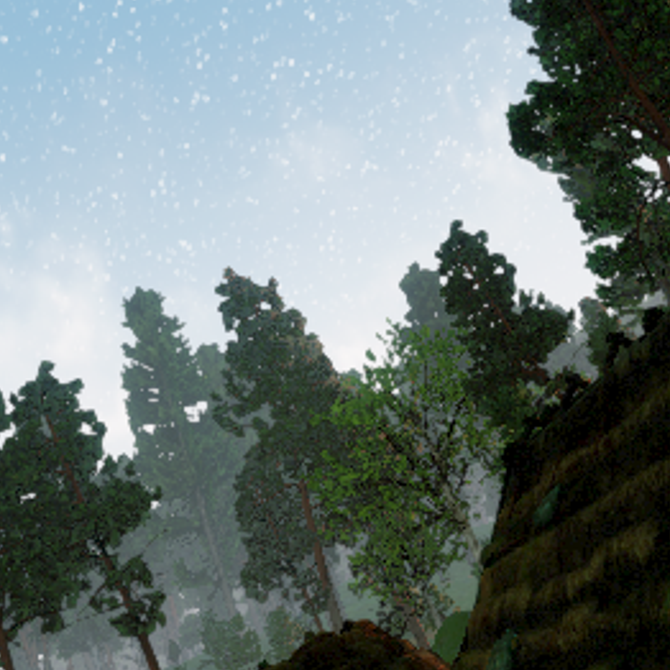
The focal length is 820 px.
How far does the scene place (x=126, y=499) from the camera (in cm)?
6802

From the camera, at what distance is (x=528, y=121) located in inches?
1463

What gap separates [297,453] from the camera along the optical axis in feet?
257

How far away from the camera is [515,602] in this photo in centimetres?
1227

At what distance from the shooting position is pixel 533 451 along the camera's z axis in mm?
14773

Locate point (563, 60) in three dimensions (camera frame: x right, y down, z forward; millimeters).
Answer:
(11819, -14182, 39715)

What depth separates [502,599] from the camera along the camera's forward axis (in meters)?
13.0

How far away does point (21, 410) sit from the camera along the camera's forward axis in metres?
75.0

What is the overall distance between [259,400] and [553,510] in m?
70.6

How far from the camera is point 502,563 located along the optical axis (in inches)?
542

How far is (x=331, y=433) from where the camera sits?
7601cm

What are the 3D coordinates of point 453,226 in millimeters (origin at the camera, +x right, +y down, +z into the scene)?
(8325, -7550, 54768)

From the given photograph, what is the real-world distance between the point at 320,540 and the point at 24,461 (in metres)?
27.6

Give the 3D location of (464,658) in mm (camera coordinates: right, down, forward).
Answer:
(2227, 5278, 13834)
